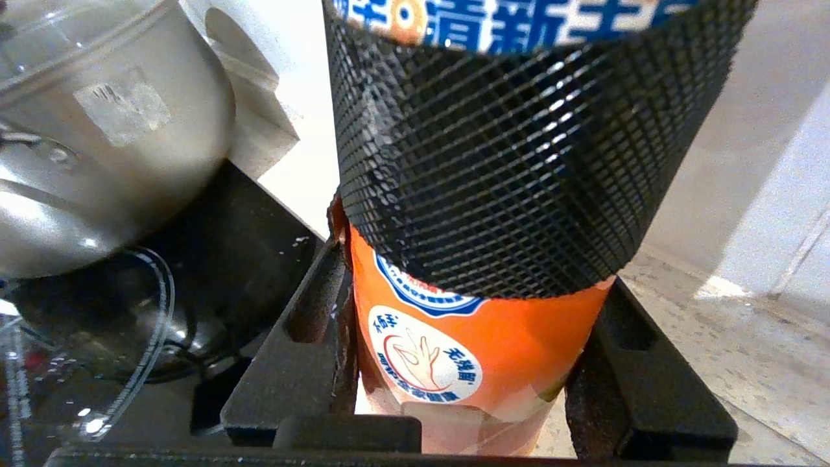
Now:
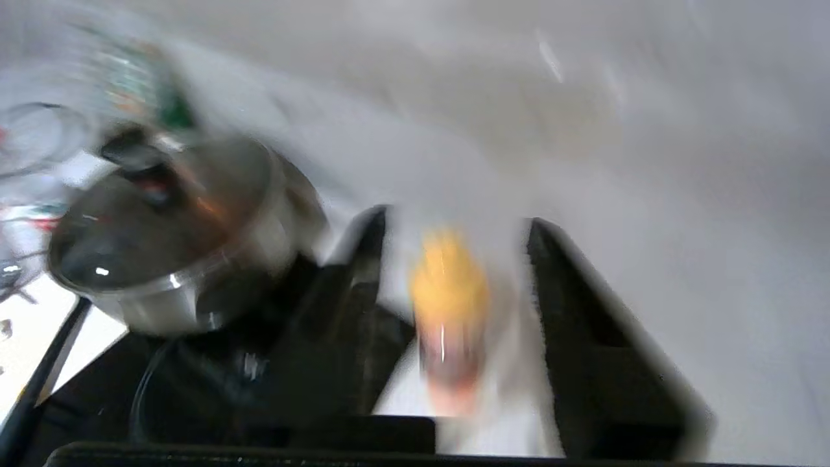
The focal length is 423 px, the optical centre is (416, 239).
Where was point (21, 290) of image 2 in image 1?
out of view
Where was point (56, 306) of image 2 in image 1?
out of view
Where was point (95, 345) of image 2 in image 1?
out of view
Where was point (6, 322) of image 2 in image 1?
out of view
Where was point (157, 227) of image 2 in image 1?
out of view
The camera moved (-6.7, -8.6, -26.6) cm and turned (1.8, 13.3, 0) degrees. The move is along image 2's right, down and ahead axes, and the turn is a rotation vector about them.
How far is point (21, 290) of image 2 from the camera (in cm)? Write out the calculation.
In image 1: out of view, so can't triangulate
Depth by eye: about 54.1 cm
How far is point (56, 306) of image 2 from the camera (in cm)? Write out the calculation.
In image 1: out of view, so can't triangulate
Depth by eye: about 53.1 cm
